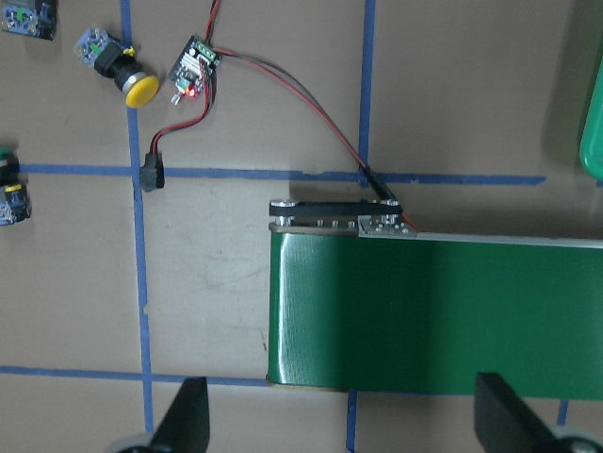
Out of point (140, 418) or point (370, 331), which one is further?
point (140, 418)

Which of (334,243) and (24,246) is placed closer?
(334,243)

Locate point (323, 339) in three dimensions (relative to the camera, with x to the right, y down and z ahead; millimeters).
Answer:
(18, 104, 410)

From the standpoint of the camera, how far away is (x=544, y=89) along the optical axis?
427 millimetres

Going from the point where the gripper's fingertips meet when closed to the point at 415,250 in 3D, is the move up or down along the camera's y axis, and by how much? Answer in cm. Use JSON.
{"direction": "up", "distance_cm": 3.8}

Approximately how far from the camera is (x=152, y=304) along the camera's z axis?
492 millimetres

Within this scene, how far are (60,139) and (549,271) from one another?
0.499 meters

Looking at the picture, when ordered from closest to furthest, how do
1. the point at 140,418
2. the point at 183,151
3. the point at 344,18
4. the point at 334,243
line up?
the point at 334,243
the point at 344,18
the point at 183,151
the point at 140,418

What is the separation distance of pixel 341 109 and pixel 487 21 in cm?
16.0

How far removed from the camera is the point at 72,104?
0.452 m

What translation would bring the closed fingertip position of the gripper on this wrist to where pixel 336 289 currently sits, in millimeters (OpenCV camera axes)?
(18, -2, 240)

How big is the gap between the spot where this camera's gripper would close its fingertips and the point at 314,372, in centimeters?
26.9

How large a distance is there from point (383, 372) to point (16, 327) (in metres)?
0.421

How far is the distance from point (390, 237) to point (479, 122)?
157 millimetres

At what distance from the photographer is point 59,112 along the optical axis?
454 millimetres

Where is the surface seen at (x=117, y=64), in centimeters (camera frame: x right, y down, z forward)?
(-17.7, -15.5, 41.4)

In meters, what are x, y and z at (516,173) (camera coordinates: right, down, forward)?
(0.217, -0.056, 0.445)

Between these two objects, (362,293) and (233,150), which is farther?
(233,150)

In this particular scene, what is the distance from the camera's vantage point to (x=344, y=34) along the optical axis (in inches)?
16.73

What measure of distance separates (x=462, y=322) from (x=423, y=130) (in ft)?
0.624

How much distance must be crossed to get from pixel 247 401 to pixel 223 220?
0.217 metres

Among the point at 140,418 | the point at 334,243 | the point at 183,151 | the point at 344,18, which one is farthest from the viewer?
the point at 140,418

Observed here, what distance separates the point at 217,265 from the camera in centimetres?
47.9

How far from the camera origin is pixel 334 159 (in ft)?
1.476

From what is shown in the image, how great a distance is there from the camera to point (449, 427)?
508mm

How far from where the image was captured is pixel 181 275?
484 mm

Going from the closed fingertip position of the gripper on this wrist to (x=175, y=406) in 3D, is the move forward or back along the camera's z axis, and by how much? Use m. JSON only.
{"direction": "back", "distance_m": 0.035}
